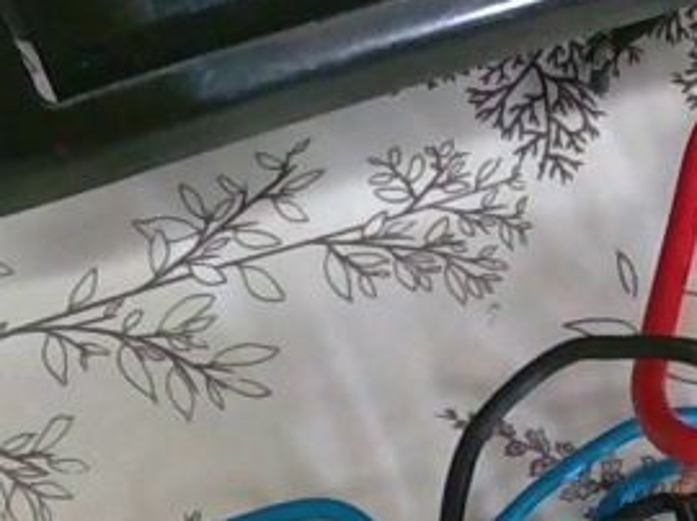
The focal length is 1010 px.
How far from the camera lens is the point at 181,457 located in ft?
0.331

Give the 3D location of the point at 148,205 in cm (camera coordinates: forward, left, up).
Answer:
(10.7, 2.1, 0.6)

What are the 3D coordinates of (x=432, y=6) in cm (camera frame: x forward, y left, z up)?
(7.9, -0.7, 2.0)

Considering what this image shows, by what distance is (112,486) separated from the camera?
10.0cm

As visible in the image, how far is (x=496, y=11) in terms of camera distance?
0.080m

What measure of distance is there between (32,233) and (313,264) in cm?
2.9

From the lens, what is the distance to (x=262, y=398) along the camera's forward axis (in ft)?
0.336

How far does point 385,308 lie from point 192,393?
2.2 centimetres

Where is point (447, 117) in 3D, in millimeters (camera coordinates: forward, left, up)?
(110, -11, 16)

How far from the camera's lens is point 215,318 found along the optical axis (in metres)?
0.104

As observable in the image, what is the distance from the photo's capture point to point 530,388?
0.324ft

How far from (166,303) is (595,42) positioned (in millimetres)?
55

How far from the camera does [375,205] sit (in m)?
0.108

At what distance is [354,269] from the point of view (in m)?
0.106

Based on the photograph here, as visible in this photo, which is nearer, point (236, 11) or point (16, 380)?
point (236, 11)

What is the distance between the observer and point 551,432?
0.338 ft

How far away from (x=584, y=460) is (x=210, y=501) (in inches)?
1.50

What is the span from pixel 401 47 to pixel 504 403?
0.123 feet

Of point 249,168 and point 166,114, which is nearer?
point 166,114

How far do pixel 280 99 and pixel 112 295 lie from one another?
3.5cm

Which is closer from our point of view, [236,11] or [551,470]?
[236,11]
